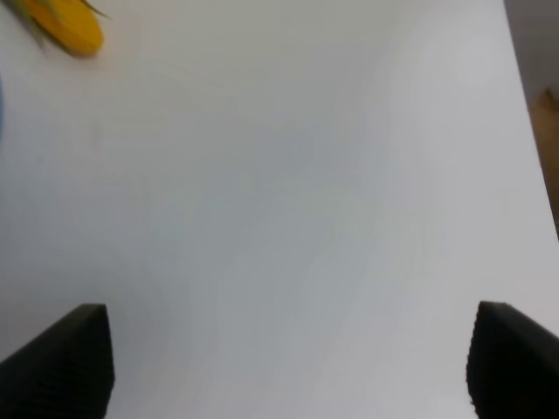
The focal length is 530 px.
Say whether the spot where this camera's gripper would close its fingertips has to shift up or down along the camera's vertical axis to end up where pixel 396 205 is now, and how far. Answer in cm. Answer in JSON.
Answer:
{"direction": "up", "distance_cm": 3.4}

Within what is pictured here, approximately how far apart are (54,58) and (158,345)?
27.7cm

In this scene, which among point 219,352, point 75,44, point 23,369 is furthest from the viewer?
point 75,44

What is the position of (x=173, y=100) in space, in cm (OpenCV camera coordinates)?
(-9.7, -9.8, 47.7)

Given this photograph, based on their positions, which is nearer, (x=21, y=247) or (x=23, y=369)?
(x=23, y=369)

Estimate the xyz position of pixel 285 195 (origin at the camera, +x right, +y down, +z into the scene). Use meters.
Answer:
(0.003, -0.012, 0.451)

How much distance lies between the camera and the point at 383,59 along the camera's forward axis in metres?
0.51

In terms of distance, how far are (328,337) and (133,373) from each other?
147mm

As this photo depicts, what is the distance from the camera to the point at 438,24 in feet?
1.74

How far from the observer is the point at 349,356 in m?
0.41

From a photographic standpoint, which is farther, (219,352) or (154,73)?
(154,73)

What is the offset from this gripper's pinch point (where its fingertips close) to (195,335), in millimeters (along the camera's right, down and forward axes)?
(-68, 65, 282)

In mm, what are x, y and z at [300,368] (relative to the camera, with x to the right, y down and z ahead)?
(14, 119, 399)

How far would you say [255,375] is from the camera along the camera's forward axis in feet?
1.30

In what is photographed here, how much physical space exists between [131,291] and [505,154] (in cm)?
34.3

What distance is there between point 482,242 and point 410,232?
0.06 m

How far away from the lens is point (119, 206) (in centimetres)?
43.7

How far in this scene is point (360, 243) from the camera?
44.0 cm

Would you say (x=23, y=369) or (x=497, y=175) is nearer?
(x=23, y=369)

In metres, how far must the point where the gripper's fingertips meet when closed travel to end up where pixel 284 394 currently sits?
0.29

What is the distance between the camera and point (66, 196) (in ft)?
1.43

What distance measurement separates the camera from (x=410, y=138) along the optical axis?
0.48m

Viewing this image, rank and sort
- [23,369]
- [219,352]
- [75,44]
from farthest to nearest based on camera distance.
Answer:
[75,44] → [219,352] → [23,369]

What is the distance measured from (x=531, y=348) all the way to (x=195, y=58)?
450 millimetres

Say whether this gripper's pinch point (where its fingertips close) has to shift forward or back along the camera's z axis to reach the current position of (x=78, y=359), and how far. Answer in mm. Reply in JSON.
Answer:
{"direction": "back", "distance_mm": 25}

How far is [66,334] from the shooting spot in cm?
10.0

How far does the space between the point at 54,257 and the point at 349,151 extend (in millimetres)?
259
